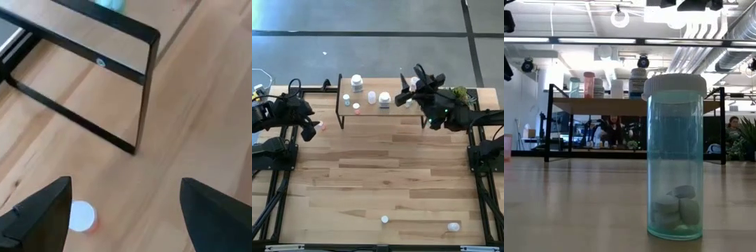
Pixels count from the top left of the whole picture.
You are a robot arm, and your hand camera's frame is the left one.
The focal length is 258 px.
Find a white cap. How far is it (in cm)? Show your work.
Pixel: (82, 216)
Edges: (83, 200), (83, 232)
Size in the image = 232 − 200 = 32 px
Physical size ≈ 2.7 cm
Distance from the camera = focal length × physical size / size in the image = 258 × 2.7 / 32 = 21.8 cm
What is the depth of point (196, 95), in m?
0.334
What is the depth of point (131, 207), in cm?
28.7
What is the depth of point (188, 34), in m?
0.372
